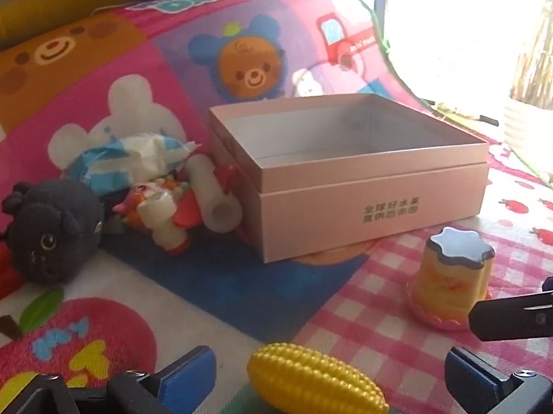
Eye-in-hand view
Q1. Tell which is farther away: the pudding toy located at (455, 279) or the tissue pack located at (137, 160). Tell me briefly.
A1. Looks like the tissue pack.

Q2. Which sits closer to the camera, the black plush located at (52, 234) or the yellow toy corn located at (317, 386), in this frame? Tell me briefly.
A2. The yellow toy corn, I think.

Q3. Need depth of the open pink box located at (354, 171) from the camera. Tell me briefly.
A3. About 25.7 centimetres.

